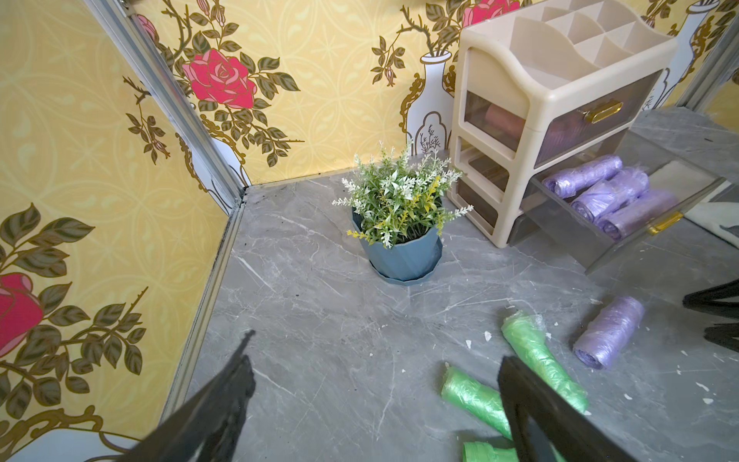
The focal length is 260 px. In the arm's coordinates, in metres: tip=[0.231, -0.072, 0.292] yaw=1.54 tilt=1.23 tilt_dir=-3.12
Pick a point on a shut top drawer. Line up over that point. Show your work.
Shut top drawer: at (579, 132)
Spot straight below the gripper: (401, 446)
Error right in the image ~ 0.255 m
Error up in the image ~ 0.275 m
Image right, in the arm's axes = (cos(yaw), sin(yaw)) = (cos(1.54), sin(1.54)) = (0.031, 1.000)
Image up, in the arm's axes = (-sin(yaw), cos(yaw)) = (-1.000, 0.031)
Move = error right * image right + error up * image up = 0.255 * (0.031, 1.000) + 0.275 * (-1.000, 0.031) = (-0.267, 0.264) m
Target = tip + move = (0.231, -0.072) + (-0.267, 0.264) = (-0.036, 0.192) m
Length of the move = sqrt((-0.267)**2 + 0.264**2) = 0.375 m
Lined up before moving (within 0.02 m)? 0.375 >= 0.02, so no
